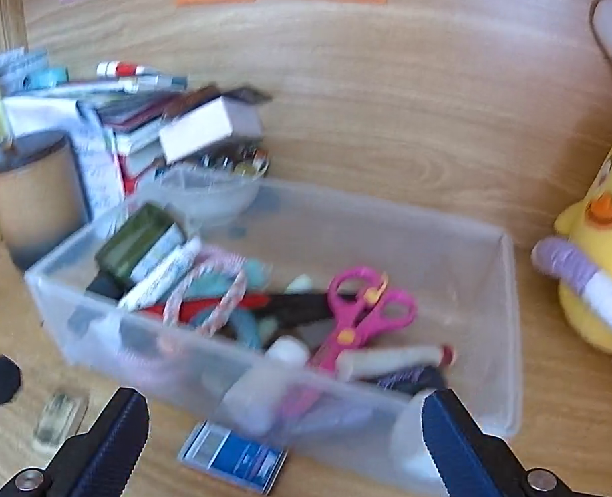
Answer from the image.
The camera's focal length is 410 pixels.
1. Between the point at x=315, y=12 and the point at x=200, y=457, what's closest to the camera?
The point at x=200, y=457.
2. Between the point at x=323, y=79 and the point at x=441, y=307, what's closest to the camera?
The point at x=441, y=307.
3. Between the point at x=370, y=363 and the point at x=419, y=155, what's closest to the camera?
The point at x=370, y=363.
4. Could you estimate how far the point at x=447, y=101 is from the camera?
Roughly 33.7cm.
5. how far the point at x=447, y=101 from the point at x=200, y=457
Roughly 33.4cm.
